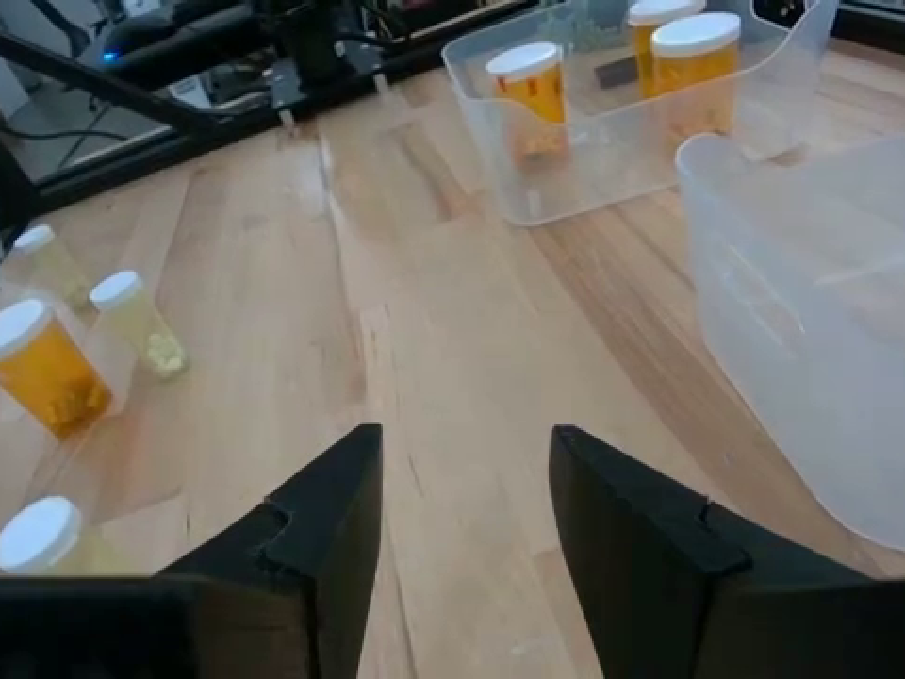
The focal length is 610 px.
Query: how far is the small pale bottle at (121, 298) off the gripper centerline, left or right?
1) left by 0.166 m 2) right by 0.166 m
Result: 1) left by 0.166 m
Query: Exercise: find the lateral displacement from the fingertips to the white cap at (36, 538).
1) right by 0.132 m 2) left by 0.132 m
Result: 2) left by 0.132 m
Query: How far off is the white cap at (36, 538) from whoever took this picture?
1) 0.094 m 2) 0.193 m
Result: 2) 0.193 m
Query: Where along the depth axis is the small pale bottle at (121, 298), counting from the camera?
1) 0.507 m 2) 0.202 m 3) 0.320 m 4) 0.802 m
Result: 3) 0.320 m
